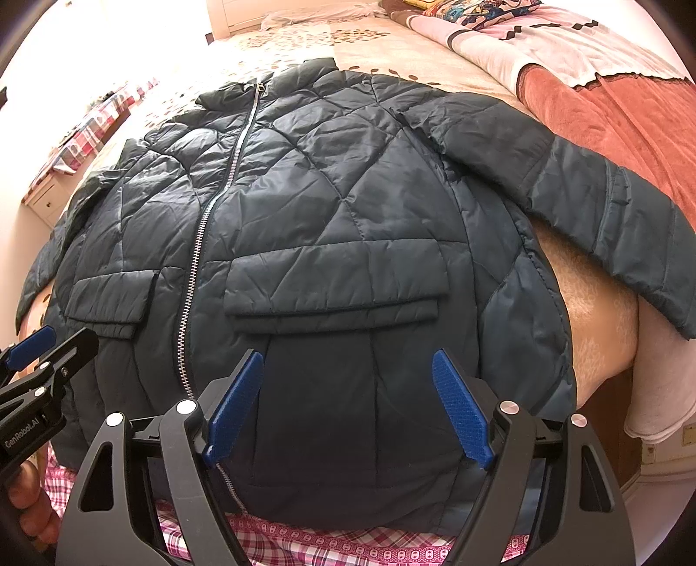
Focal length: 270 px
Relative to the camera, the surface at (421, 122) sits at a depth of 20.7 centimeters.
Relative to the camera, the surface at (473, 262) sits at a depth of 15.8 centimeters.
Relative to the camera, the surface at (551, 252) sits at a depth of 18.5 centimeters.
Relative to the camera, the surface at (212, 215) sits at a depth of 17.2 centimeters.
Relative to the camera, the surface at (404, 272) sits at a depth of 14.8 centimeters.
Relative to the camera, the surface at (155, 345) sits at a depth of 13.8 centimeters.
Relative to the camera, the surface at (407, 495) sits at a depth of 11.7 centimeters.
